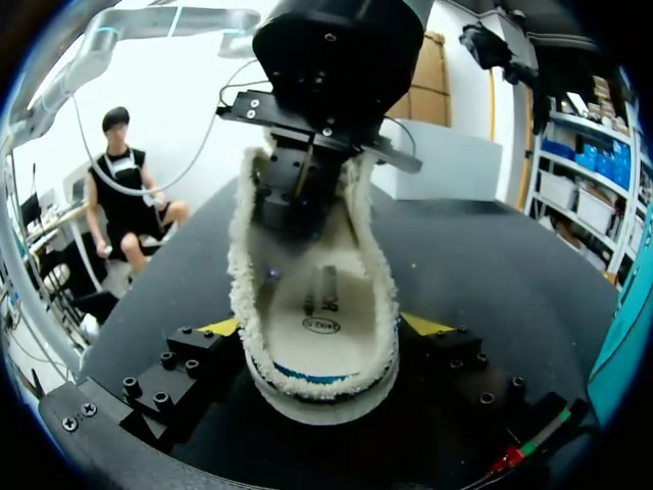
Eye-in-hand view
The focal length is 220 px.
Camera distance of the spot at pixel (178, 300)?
143 millimeters
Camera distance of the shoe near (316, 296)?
114 millimeters
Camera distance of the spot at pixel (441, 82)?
1137 millimeters
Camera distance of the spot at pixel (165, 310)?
131 millimeters
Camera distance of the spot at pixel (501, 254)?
197 millimeters
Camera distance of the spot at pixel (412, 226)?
265 millimeters
